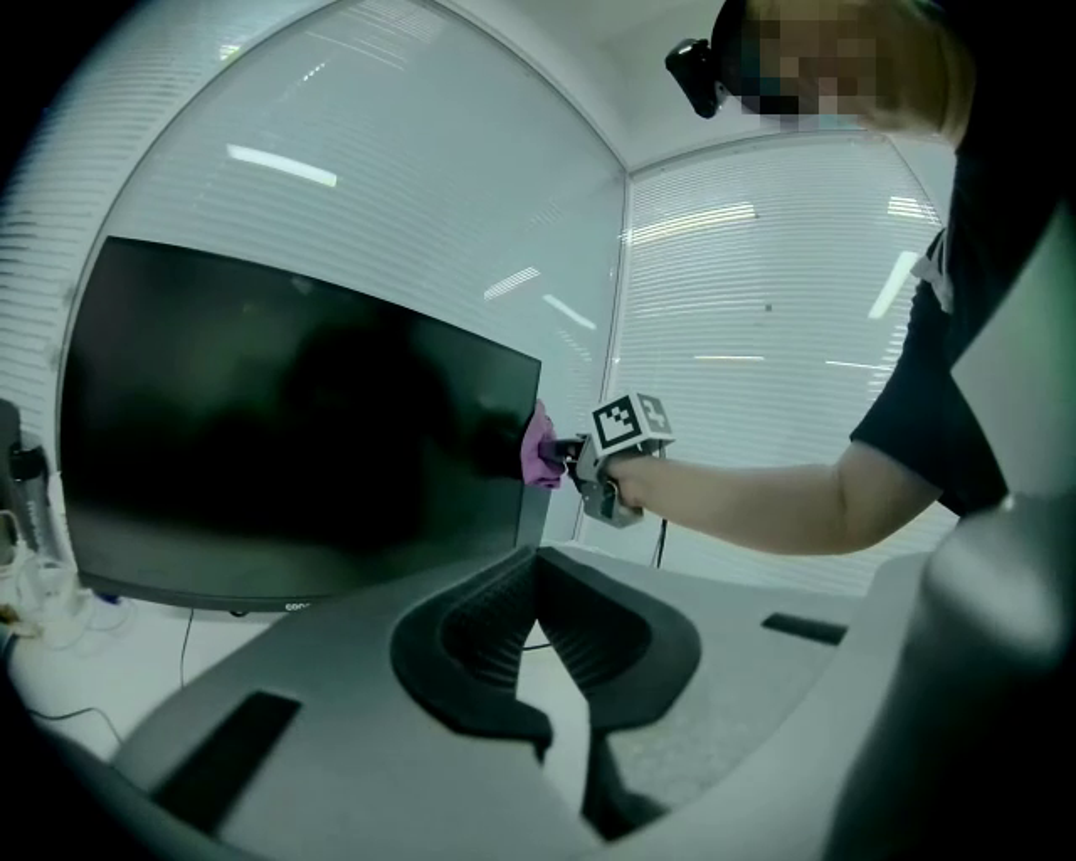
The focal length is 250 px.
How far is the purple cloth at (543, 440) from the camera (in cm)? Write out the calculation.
Actual size ≈ 14.4 cm
Edges: (543, 402), (543, 486)
Apparent size = 486 - 402 = 84 px
Depth = focal length × actual size / apparent size = 250 × 14.4 / 84 = 42.9 cm
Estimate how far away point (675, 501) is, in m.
0.249
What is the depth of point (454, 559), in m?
0.330
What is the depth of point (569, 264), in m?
0.689
